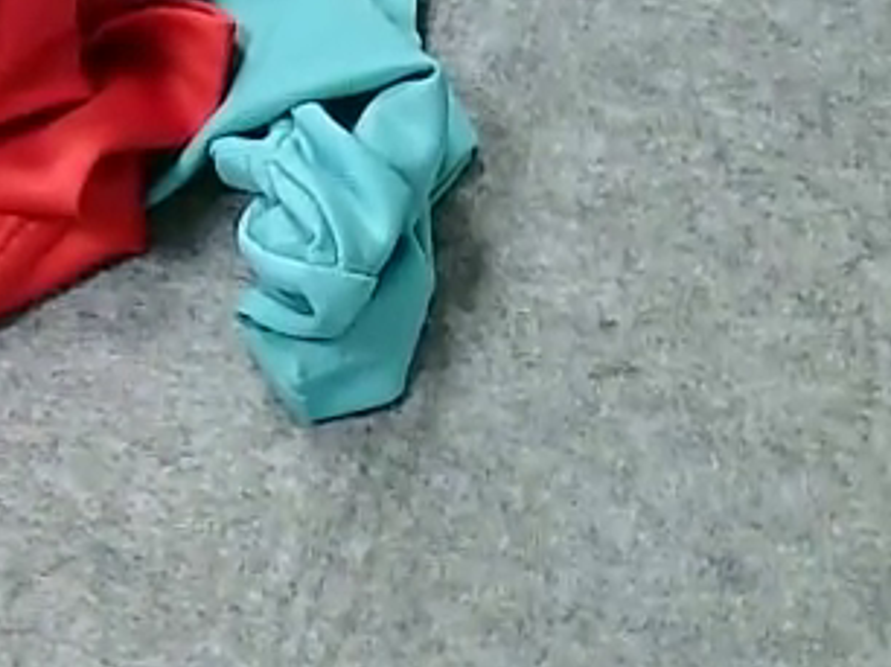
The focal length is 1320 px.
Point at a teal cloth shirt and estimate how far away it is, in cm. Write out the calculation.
Position in the image: (342, 132)
Edges: (200, 134), (457, 102)
Size in pixels = sqrt((457 - 200)^2 + (134 - 102)^2) = 259 px
Physical size ≈ 6.3 cm
Distance = focal length * physical size / size in pixels = 1320 * 6.3 / 259 = 32.1 cm
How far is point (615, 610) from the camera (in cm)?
30.5
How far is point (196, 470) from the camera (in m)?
0.318
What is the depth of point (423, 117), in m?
0.313
